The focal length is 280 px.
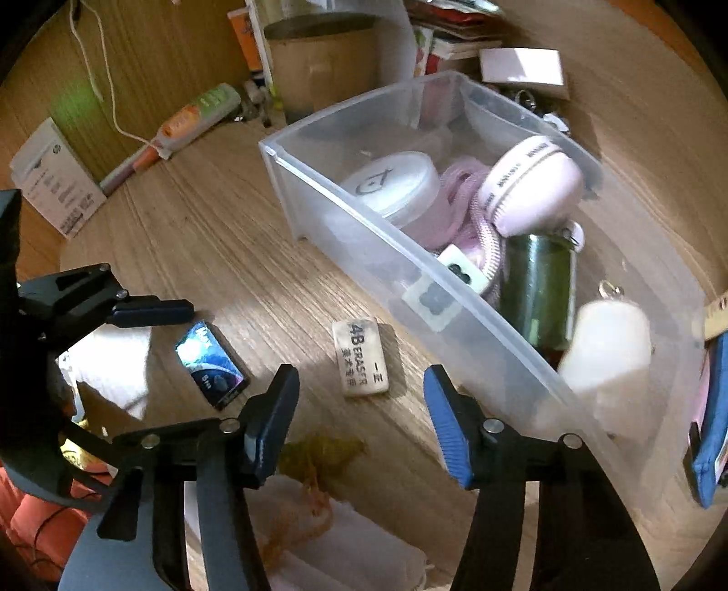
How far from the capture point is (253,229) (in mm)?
186

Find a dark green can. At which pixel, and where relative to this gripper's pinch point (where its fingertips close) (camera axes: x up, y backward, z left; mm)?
(539, 282), offset (47, 20, -81)

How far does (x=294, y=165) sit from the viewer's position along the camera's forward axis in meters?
0.104

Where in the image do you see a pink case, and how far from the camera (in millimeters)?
[533, 182], 99 millimeters

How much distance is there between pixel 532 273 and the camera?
0.111 metres

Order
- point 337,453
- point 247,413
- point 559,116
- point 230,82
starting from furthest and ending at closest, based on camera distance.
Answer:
point 230,82 > point 559,116 > point 337,453 > point 247,413

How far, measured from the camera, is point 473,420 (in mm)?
78

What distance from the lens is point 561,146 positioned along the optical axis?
12.7 centimetres

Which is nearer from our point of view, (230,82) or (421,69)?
(421,69)

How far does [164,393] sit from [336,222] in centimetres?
14.7

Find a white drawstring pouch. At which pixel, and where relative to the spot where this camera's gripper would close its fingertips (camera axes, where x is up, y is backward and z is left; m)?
[346, 546], offset (-0.091, 0.022, 0.007)

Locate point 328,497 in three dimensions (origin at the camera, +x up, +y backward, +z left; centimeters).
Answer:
(-9.9, -12.0, 1.5)

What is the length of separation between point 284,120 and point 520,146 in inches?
9.47

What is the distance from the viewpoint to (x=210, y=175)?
0.704 feet

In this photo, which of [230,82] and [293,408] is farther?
[230,82]

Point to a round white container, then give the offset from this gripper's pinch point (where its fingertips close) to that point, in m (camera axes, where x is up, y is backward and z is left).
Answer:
(391,184), offset (0.094, 0.004, -0.015)

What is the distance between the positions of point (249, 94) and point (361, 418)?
35.3 centimetres

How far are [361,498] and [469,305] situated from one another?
0.111 meters

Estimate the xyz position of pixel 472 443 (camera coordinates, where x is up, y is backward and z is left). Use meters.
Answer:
(-0.039, -0.068, -0.032)

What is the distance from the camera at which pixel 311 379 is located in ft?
0.477

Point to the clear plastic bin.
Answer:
[455,300]

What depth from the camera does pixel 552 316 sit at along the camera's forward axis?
0.106 metres
